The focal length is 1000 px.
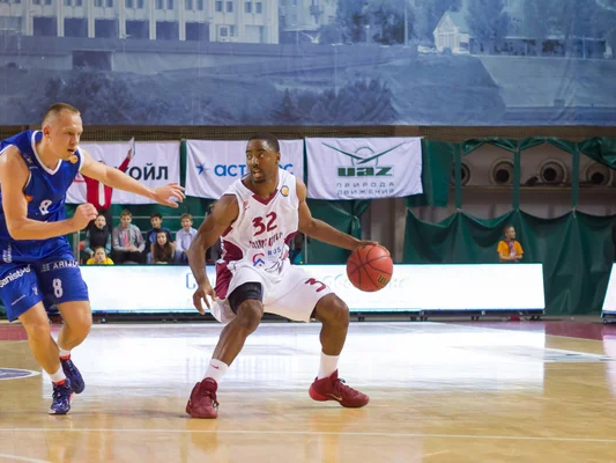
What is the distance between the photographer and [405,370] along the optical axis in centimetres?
941

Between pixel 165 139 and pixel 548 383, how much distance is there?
47.8 feet

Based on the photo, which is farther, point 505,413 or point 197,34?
point 197,34

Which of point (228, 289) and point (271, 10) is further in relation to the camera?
point (271, 10)

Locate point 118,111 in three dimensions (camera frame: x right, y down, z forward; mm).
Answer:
(-3706, -2339, 19545)

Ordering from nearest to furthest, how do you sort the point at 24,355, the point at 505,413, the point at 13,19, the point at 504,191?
the point at 505,413 → the point at 24,355 → the point at 13,19 → the point at 504,191

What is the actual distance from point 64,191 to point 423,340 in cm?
789

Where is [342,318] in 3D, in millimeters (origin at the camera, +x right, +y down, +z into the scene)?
(236, 594, 6805)

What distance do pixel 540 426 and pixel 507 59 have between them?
15837mm

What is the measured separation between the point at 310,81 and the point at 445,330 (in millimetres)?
6543

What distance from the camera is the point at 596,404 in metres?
6.99

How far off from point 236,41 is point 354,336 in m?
7.89

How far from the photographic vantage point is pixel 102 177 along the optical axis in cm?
682

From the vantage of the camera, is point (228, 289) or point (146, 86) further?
point (146, 86)

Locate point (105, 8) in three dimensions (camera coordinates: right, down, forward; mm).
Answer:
(-3968, -4364, 19607)

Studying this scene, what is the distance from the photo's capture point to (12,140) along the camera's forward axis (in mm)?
6530

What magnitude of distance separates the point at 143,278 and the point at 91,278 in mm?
914

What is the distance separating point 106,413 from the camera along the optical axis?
6.54 metres

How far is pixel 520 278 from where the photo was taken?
63.3 feet

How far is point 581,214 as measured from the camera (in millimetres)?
22550

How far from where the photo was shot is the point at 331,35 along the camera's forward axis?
802 inches

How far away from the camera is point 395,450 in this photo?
513 cm

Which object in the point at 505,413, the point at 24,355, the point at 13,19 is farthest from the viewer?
the point at 13,19
